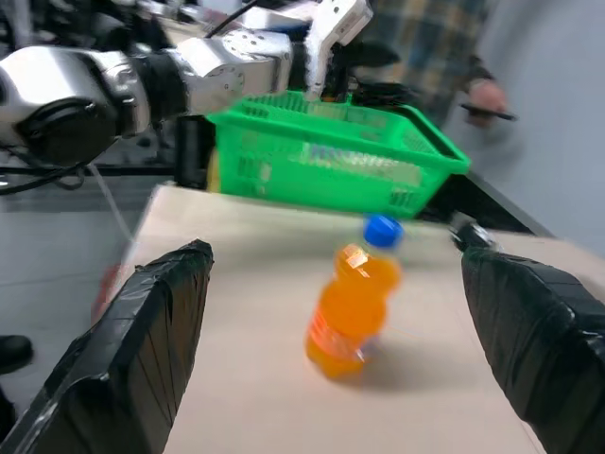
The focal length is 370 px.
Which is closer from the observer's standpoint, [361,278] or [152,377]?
[152,377]

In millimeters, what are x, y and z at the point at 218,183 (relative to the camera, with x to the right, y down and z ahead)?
(-125, -69, 596)

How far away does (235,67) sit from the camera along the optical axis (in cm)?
34.9

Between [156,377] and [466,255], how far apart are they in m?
0.086

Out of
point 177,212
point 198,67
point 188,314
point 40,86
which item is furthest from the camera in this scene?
point 177,212

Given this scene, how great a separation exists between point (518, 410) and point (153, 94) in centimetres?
32.9

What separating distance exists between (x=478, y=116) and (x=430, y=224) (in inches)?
18.37

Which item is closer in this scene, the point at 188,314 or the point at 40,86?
the point at 188,314

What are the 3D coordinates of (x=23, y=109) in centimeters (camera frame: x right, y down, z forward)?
(-18.7, -8.0, 25.0)

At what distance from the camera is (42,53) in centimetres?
26.3

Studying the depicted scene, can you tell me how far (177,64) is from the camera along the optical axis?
0.327 metres

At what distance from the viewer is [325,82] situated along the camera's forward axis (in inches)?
16.35

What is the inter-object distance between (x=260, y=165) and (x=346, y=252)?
301 mm

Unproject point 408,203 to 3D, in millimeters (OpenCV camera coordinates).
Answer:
(185, -38, 613)

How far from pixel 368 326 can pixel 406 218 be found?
1.169 ft

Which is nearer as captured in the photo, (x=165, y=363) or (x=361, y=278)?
(x=165, y=363)

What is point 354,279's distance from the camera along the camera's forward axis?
30.0 centimetres

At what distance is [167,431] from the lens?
7.1 centimetres

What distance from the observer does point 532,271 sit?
7.4 cm

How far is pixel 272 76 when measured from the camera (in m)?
0.384

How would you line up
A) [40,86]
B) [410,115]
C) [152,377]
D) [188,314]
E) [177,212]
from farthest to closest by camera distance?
[410,115] > [177,212] > [40,86] > [188,314] > [152,377]

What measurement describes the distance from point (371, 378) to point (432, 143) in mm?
455

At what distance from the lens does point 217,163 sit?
1.885ft
